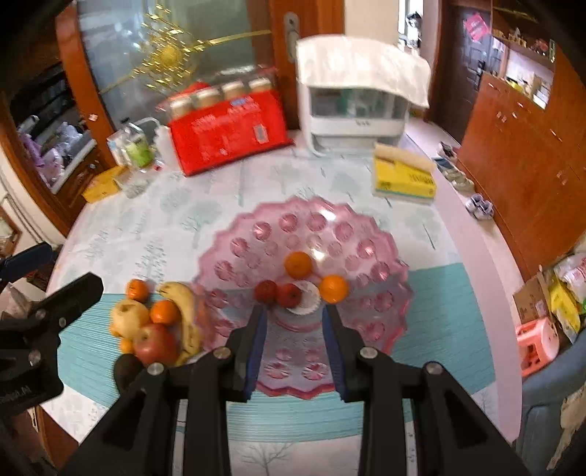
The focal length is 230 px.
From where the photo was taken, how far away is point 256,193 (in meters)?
0.456

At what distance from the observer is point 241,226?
327 millimetres

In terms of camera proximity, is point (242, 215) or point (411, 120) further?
point (411, 120)

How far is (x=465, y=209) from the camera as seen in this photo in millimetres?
402

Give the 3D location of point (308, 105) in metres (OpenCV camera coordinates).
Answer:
(0.032, -0.309, 0.399)

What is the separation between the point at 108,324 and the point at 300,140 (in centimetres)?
64.3

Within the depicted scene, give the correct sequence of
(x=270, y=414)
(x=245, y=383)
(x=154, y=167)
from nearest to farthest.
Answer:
(x=245, y=383), (x=270, y=414), (x=154, y=167)

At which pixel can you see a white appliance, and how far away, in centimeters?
(352, 110), 41.0 centimeters

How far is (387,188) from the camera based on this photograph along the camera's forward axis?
1.329ft

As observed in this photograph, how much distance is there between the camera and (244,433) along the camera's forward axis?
0.216 m

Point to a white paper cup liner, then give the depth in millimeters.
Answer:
(308,297), 318 millimeters

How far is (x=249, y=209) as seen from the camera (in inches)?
17.03

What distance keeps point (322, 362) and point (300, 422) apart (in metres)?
0.092

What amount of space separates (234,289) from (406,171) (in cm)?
38.6

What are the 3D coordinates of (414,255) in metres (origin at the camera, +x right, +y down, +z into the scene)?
(0.210, 0.007, 0.348)

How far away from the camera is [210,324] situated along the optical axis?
0.246 metres

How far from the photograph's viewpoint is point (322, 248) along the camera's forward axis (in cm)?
34.5

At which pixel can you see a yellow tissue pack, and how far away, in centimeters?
(403,179), 38.5 centimeters

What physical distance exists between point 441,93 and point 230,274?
3.426 meters

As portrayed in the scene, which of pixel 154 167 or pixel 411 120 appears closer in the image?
pixel 154 167
